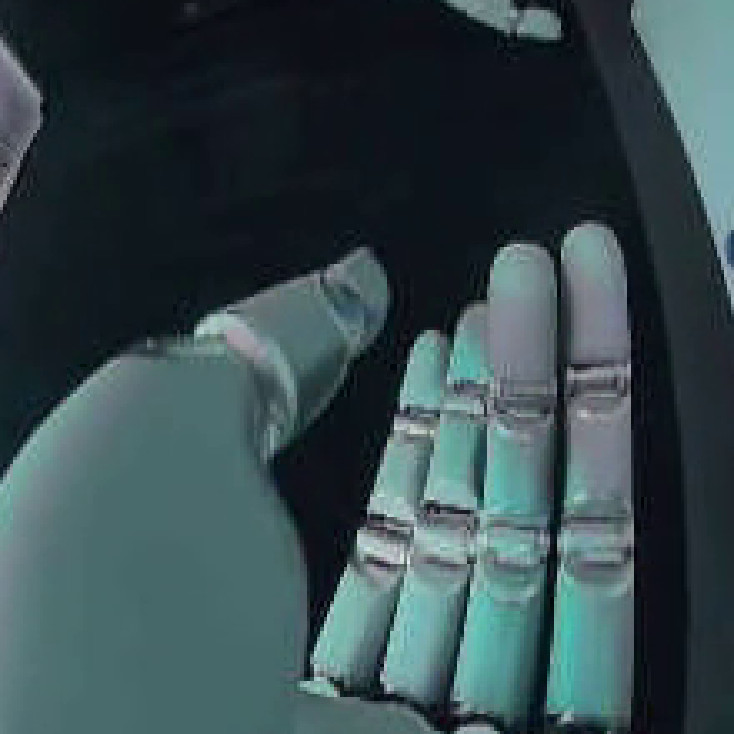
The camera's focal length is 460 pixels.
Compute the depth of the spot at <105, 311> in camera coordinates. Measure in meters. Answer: About 0.866 meters
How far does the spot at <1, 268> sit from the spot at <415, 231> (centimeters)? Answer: About 115.2 centimeters
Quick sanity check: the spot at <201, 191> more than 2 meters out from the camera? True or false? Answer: False
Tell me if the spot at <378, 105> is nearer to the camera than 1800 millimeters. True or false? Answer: True
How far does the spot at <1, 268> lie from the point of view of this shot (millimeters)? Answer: About 1022 millimeters
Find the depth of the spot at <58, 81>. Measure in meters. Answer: About 1.401 meters
